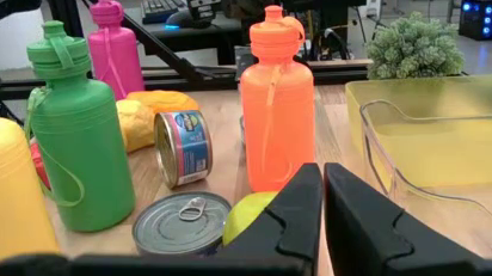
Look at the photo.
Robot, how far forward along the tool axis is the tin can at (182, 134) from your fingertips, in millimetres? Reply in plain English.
Looks like 280 millimeters.

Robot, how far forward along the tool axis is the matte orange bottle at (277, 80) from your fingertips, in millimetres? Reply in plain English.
Looks like 227 millimeters.

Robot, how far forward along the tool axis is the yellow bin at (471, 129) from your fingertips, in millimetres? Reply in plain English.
Looks like 270 millimeters.

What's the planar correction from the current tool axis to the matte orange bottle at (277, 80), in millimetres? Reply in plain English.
Move 17 millimeters to the left and 36 millimeters down.

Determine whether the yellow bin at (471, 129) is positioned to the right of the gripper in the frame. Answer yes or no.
yes

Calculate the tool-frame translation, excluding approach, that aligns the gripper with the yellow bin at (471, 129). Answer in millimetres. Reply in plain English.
To line the gripper up with the yellow bin at (471, 129) in its own frame, it should move 180 millimeters to the right and 100 millimeters down.

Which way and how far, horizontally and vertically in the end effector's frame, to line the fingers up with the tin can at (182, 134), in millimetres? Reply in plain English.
Aligning the claw with the tin can at (182, 134) in the tool frame takes 119 millimeters to the left and 110 millimeters down.

